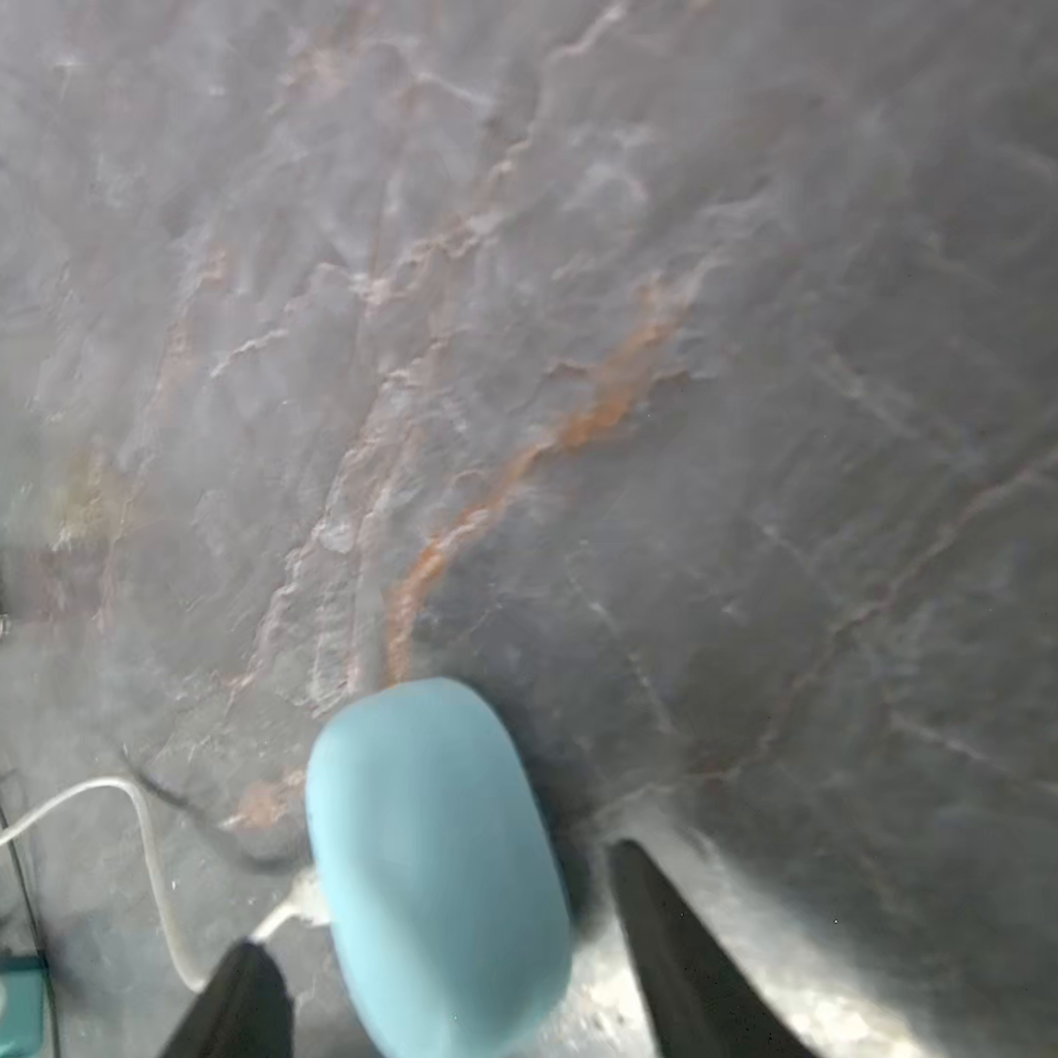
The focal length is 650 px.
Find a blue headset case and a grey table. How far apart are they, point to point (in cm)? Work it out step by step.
Blue headset case: pixel (439, 878), depth: about 11.1 cm
Grey table: pixel (848, 395), depth: about 10.0 cm
Offset across the image: about 9.8 cm
Depth offset = 11.1 - 10.0 = 1.1 cm
Total distance = sqrt(offset across the image^2 + depth offset^2) = sqrt(9.8^2 + 1.1^2) = 9.9 cm
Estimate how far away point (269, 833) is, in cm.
18.0
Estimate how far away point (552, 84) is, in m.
0.134
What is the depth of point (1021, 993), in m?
0.085
